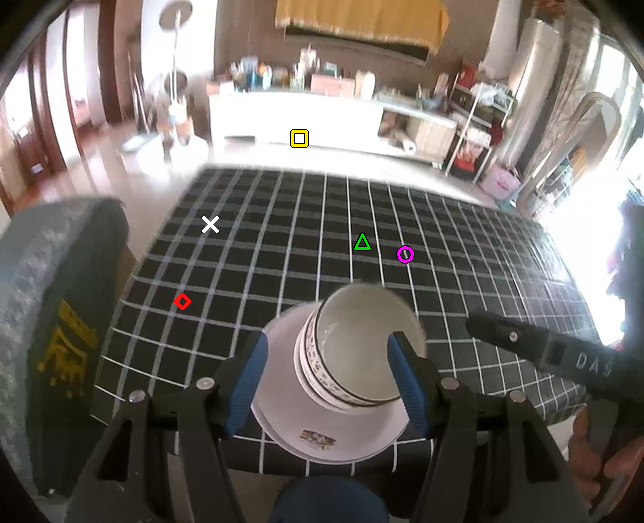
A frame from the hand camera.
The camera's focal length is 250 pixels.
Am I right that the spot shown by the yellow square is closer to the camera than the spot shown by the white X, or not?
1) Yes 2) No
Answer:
2) No
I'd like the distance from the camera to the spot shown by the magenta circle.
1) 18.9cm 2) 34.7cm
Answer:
2) 34.7cm
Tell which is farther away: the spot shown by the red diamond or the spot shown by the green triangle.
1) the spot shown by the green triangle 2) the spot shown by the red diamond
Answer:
1) the spot shown by the green triangle
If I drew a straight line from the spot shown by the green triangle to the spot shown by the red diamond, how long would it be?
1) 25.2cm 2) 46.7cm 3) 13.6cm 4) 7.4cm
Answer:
1) 25.2cm
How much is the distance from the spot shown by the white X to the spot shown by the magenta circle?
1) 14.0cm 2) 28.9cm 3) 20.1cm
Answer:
2) 28.9cm
